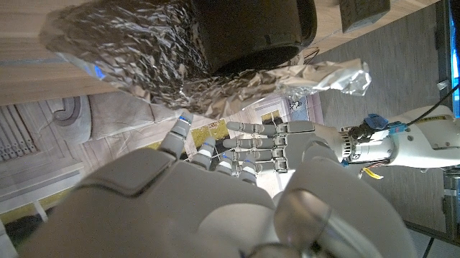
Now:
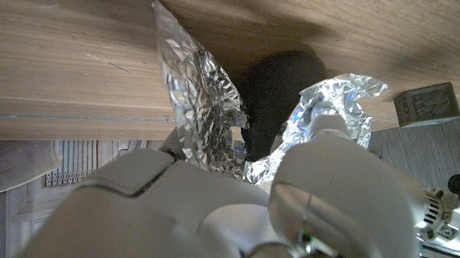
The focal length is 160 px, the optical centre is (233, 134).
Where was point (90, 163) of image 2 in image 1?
[18, 134]
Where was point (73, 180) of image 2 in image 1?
[5, 156]
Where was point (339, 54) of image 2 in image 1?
out of view
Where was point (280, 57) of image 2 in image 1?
out of view
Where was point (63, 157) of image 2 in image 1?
out of view
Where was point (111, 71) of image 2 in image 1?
out of view
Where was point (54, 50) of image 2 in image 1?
out of view
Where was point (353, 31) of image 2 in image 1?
out of view
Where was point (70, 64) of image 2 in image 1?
out of view
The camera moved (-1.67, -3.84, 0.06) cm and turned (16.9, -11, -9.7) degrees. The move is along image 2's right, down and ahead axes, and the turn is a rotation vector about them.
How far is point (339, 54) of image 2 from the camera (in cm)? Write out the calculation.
In image 1: out of view, so can't triangulate
Depth ≈ 17.3 cm
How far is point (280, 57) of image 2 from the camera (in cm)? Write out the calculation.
In image 1: out of view, so can't triangulate
Depth ≈ 15.3 cm
